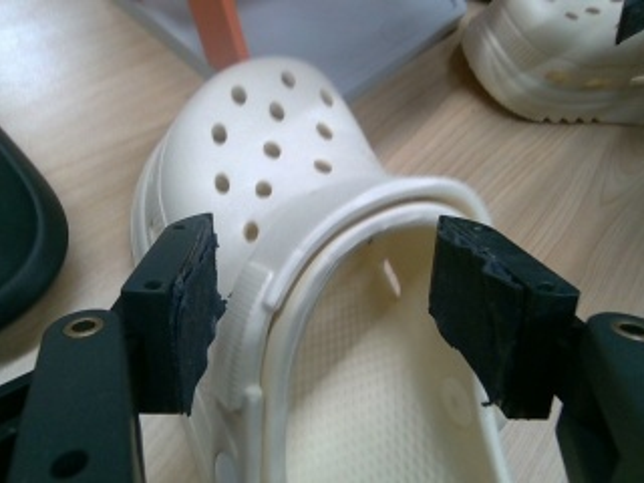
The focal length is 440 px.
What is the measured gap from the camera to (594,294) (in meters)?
0.27

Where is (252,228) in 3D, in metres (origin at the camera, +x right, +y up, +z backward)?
(-0.026, 0.005, -0.159)

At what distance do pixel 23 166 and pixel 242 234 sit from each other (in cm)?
10.6

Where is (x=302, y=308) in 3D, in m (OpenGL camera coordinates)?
(-0.005, -0.015, -0.099)

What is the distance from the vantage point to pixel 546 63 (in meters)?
0.30

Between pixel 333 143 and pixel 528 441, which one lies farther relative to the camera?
pixel 528 441

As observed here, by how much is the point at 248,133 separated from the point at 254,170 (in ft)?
0.06

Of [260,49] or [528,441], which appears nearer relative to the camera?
[528,441]

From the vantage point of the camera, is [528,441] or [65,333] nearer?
[65,333]

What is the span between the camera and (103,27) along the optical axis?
10.44 inches

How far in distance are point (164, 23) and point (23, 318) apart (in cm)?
19.6

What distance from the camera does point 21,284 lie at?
0.15 meters

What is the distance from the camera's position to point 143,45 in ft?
0.88

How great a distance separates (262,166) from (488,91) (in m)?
0.23

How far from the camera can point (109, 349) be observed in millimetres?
60

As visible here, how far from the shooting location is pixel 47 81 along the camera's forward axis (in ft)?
0.76

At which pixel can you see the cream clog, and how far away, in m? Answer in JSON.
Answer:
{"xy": [298, 250], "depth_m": 0.100}

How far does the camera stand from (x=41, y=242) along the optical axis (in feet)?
0.53
